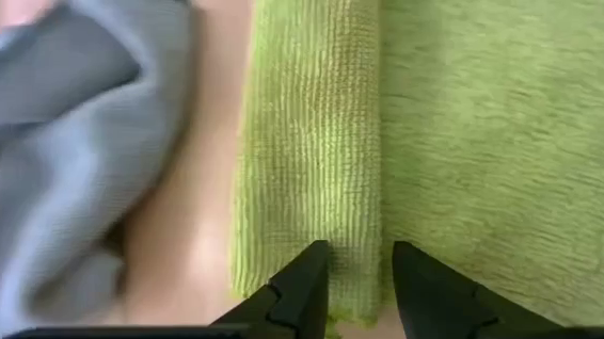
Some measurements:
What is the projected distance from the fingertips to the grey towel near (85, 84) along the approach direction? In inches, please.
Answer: Still 1.9 in.
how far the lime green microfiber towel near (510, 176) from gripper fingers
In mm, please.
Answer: About 50 mm straight-line.
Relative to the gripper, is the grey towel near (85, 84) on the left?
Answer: yes
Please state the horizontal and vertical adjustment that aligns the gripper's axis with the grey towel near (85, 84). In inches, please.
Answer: It's 4.3 in left and 2.0 in up in the gripper's frame.
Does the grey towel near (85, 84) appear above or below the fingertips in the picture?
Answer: In the picture, the grey towel near (85, 84) is above the fingertips.
